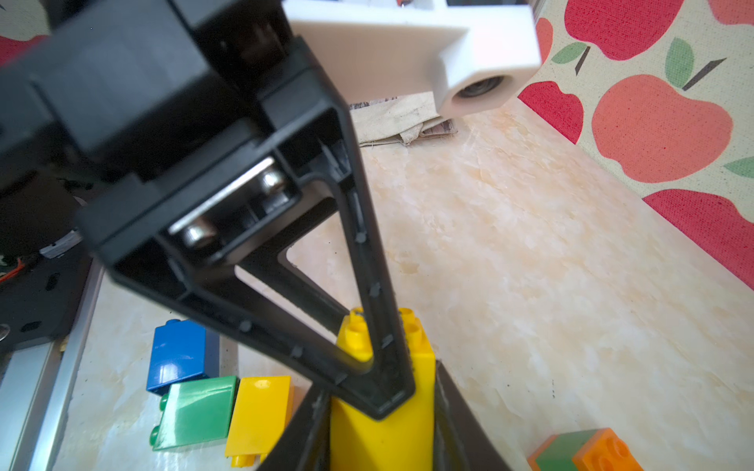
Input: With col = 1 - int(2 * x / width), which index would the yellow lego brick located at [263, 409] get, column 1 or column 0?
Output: Column 1.
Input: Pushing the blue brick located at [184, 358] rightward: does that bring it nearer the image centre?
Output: Yes.
